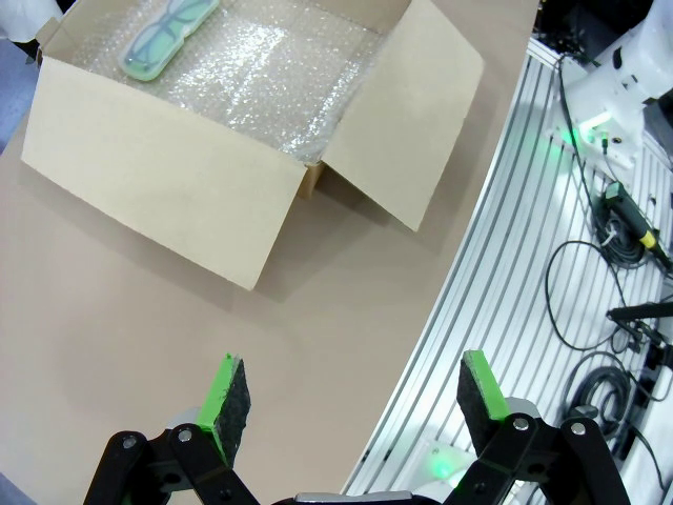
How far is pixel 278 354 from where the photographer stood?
0.378 meters

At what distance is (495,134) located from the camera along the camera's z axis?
0.448 meters

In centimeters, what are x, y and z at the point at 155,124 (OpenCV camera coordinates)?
(-16.6, -12.2, 30.7)

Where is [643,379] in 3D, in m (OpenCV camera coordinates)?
(0.642, 0.253, 0.582)

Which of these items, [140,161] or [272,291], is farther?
[272,291]

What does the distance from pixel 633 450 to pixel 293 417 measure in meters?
0.689

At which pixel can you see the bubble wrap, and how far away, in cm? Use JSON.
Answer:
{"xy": [252, 74], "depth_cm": 40.9}

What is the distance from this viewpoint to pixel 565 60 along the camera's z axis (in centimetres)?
66.7

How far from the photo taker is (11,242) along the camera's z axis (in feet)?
1.152

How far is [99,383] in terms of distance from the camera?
0.346 meters

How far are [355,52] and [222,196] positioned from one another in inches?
10.22

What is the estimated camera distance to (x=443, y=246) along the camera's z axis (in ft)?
1.368

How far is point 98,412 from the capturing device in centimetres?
34.1

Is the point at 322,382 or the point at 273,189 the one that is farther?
the point at 322,382

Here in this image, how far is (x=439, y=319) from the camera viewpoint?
0.566m

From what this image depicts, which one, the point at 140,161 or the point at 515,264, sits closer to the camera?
the point at 140,161

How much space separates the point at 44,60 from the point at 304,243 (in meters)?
0.373

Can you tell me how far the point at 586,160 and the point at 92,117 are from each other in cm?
82.7
